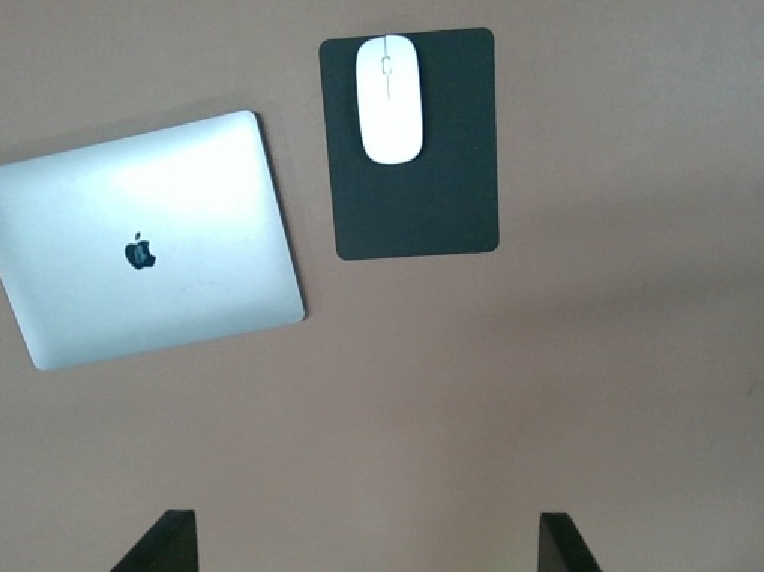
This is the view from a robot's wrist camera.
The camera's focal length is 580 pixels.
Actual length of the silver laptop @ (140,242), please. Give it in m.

0.306 m

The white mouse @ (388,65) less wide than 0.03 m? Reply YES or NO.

NO

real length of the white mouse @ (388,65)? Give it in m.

0.113 m

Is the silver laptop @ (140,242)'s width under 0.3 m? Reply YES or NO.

YES

